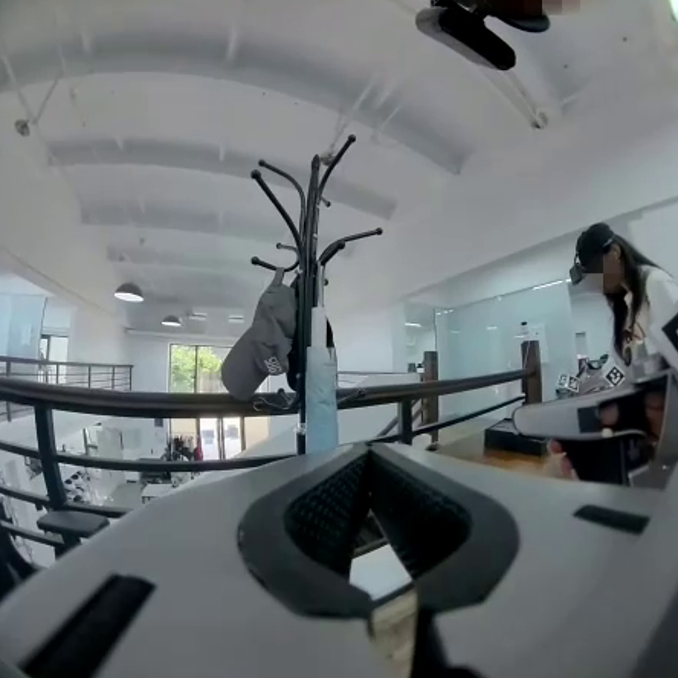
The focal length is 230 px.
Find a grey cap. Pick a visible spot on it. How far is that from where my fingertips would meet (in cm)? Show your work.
Where the fingertips would meet: at (383, 432), depth ~ 11.0 cm
Grey cap: at (257, 356), depth ~ 43.9 cm
Ahead = object depth - fingertip depth = 43.9 - 11.0 = 32.9 cm
Right of the fingertips ~ -23.0 cm
Down from the fingertips ~ 0.7 cm
Straight-line distance = sqrt(ahead**2 + right**2 + down**2) = sqrt(32.9**2 + (-23.0)**2 + 0.7**2) = 40.1 cm
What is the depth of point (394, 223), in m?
3.736
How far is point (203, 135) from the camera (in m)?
2.009
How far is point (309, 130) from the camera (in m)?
2.253
